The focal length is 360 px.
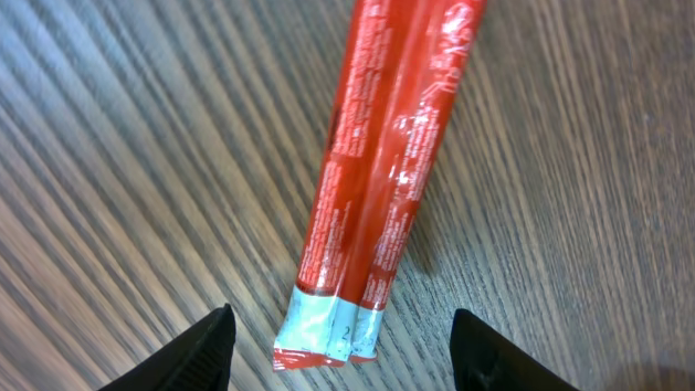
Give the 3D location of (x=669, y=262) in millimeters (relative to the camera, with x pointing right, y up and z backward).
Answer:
(95, -20, -106)

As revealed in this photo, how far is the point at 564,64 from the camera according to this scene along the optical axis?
0.089 meters

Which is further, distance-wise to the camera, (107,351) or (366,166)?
(107,351)

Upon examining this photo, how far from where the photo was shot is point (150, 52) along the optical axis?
3.57 inches

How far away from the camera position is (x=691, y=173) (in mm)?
97

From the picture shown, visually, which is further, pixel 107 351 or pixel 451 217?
pixel 107 351

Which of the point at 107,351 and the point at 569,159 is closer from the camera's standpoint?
the point at 569,159

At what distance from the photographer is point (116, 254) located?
11.1cm

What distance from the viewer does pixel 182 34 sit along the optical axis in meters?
0.089

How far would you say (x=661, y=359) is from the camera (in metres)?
0.118

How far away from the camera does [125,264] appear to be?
0.112 m

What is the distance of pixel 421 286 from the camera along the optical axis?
0.111 meters

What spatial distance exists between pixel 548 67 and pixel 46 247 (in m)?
0.155

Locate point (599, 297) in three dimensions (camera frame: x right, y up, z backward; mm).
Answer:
(78, -32, -111)

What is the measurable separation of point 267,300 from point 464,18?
96 mm

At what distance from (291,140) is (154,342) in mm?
87

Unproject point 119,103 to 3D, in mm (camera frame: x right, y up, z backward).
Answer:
(-62, 25, -95)

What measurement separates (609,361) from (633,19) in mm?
104

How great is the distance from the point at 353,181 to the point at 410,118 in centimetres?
2.0

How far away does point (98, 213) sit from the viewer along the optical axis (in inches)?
4.19
